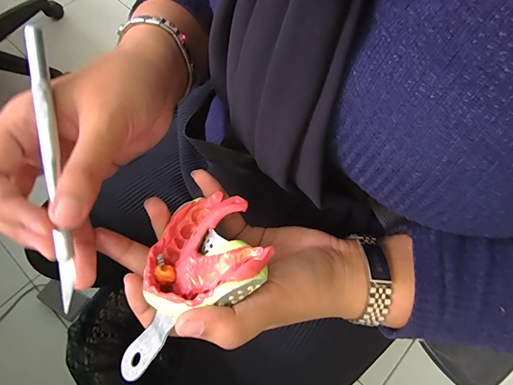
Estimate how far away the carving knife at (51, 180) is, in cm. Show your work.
Edge pixels: (31, 25), (71, 299)
Actual size parallel to the image plane ≈ 13.7 cm
Size in the image = √((71 − 31)² + (299 − 25)²) = 277 px
Focal length ≈ 340 px
Distance from the camera = focal length × actual size ÷ size in the image = 340 × 13.7 ÷ 277 = 16.8 cm
